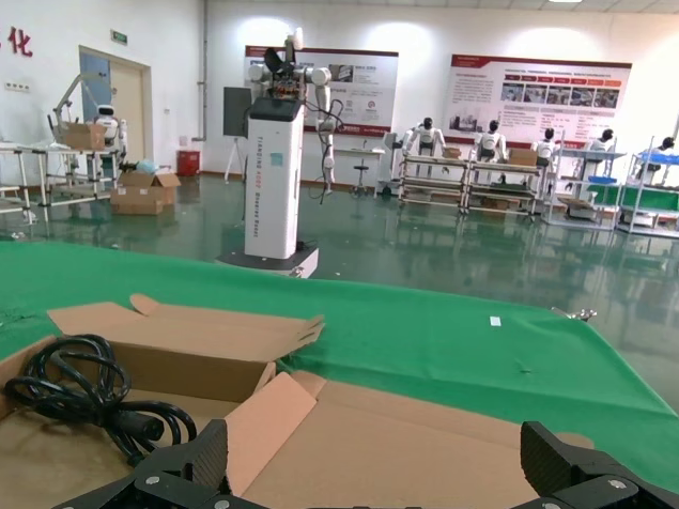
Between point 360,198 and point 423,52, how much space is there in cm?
235.4

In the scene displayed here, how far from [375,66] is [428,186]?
200.1cm

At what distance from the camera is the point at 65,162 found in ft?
16.367

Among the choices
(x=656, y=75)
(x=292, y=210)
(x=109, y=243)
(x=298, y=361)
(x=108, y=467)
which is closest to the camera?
(x=108, y=467)

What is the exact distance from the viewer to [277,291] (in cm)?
77.2

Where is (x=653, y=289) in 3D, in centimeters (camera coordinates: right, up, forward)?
(256.8, -28.4, 336.4)

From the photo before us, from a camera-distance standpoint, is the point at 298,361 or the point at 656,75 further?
the point at 656,75

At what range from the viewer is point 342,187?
6827 millimetres

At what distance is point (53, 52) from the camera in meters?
4.888

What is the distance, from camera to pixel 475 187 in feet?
19.389

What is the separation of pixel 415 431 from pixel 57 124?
5843mm

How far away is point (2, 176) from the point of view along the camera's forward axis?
4452mm

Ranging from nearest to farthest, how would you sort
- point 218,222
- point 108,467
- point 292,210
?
point 108,467 < point 292,210 < point 218,222

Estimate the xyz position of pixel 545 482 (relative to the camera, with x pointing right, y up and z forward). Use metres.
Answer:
(0.066, -0.073, 0.131)

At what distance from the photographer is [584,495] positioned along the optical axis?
99 mm

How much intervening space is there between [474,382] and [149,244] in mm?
3733

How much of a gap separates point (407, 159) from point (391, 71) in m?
1.423

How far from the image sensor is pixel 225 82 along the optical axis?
6875 mm

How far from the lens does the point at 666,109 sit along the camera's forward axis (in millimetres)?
5695

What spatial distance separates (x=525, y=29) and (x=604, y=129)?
182.2 cm

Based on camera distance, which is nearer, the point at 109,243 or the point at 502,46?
the point at 109,243

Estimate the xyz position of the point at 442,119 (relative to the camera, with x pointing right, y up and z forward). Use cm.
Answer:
(157.4, 207.3, 640.7)

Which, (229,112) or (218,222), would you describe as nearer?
(218,222)
